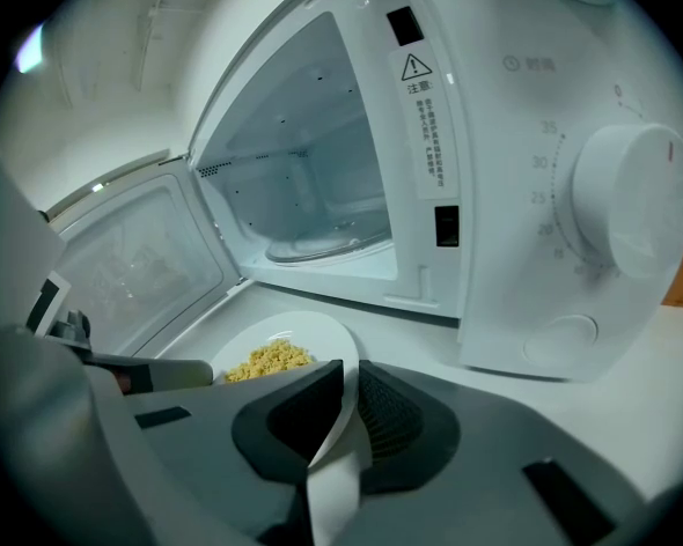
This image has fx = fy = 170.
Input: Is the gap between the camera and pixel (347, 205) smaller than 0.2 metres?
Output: No
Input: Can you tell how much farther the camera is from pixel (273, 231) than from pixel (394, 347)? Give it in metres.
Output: 0.222
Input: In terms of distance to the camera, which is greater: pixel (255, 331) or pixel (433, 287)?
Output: pixel (255, 331)
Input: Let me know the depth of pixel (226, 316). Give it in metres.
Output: 0.243
